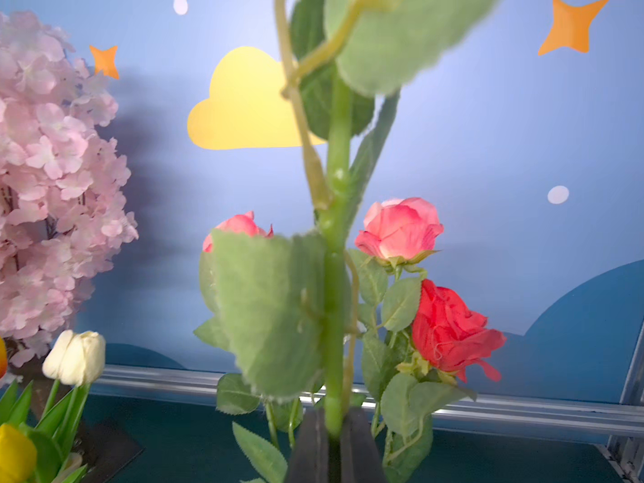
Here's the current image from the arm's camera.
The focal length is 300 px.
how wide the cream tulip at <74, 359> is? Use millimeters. 54 mm
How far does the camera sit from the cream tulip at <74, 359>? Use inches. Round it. 11 in
